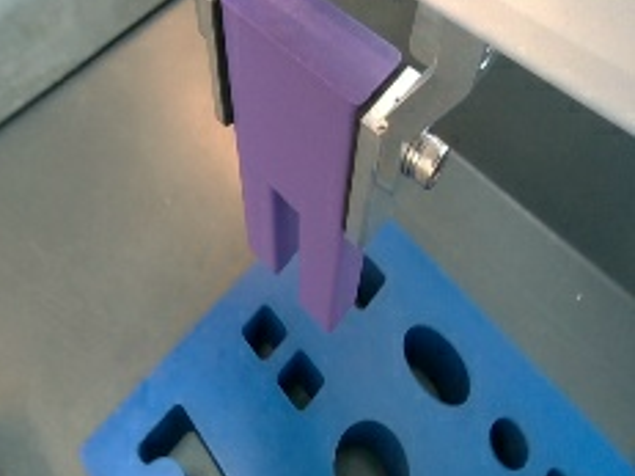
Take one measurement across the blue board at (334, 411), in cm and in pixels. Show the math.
Real size ≈ 27.3 cm
Edges: (116, 411), (575, 411)
Apparent size = 575 − 116 = 459 px
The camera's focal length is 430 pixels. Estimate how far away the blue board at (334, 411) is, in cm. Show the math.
Distance = focal length × real size / apparent size = 430 × 27.3 / 459 = 25.6 cm
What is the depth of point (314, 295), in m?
0.174
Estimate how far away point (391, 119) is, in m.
0.105
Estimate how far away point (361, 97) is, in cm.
10.7
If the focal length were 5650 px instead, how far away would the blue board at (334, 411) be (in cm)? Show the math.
Distance = focal length × real size / apparent size = 5650 × 27.3 / 459 = 336.0 cm
